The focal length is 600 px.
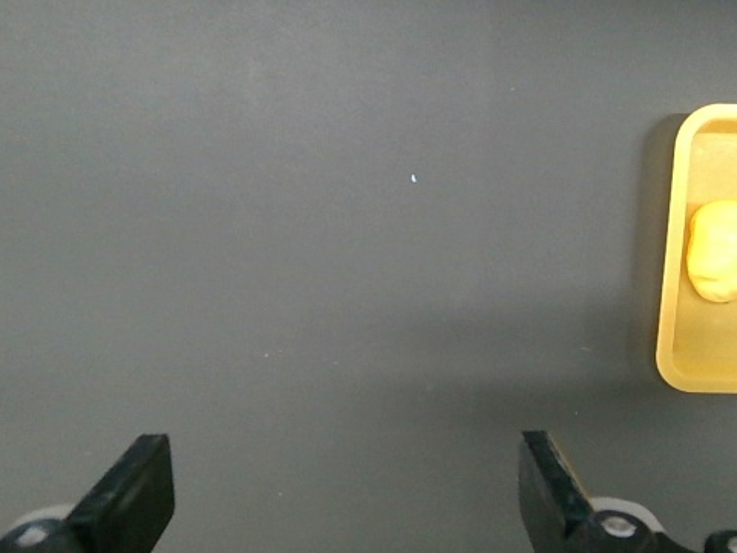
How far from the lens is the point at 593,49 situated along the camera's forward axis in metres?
0.522

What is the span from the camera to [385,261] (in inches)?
22.25

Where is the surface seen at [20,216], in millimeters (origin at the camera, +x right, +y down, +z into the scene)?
(-331, -57, 568)

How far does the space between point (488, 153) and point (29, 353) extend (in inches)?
19.10

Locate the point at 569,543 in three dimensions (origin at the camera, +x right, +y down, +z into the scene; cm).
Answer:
(3.7, 4.8, 10.9)

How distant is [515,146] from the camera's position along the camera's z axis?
1.775 feet

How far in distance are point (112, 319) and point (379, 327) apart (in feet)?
0.851

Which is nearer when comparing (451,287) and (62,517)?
(62,517)

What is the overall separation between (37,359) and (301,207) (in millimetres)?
303

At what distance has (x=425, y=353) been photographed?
0.581 m

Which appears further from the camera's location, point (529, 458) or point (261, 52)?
point (261, 52)

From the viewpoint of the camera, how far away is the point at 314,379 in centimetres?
59.0

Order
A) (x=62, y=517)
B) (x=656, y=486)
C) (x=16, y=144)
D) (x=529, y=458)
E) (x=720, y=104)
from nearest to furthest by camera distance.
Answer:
(x=62, y=517)
(x=529, y=458)
(x=720, y=104)
(x=16, y=144)
(x=656, y=486)

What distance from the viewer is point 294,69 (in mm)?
535

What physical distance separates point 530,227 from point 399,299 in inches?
5.60

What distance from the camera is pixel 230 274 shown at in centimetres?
57.3

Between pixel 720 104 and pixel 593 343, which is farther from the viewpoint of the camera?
pixel 593 343

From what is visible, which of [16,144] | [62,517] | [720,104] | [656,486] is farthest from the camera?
[656,486]

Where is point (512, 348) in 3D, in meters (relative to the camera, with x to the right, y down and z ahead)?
(0.140, 0.070, 0.578)

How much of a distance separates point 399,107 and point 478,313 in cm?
20.8

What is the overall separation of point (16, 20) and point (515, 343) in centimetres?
55.3

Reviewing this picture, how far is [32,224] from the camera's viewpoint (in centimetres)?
57.0

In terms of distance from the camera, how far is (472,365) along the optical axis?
22.92 inches
